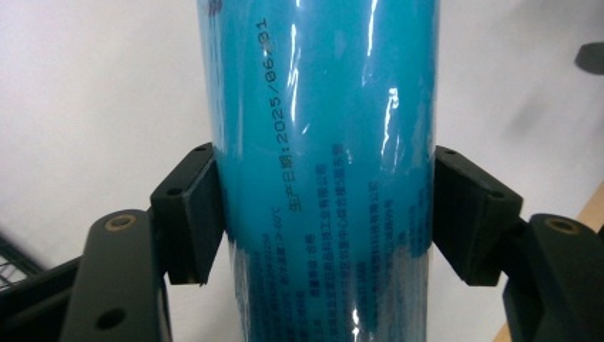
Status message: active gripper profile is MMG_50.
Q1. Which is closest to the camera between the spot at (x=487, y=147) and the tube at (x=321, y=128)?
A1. the tube at (x=321, y=128)

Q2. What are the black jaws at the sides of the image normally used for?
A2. They are normally used for gripping and holding objects.

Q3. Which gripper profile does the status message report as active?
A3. The status message reports MMG_50 as the active gripper profile.

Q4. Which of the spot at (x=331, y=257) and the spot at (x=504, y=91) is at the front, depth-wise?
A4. the spot at (x=331, y=257)

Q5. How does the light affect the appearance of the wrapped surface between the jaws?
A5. The light produces bright, glossy reflections on the clear wrapping.

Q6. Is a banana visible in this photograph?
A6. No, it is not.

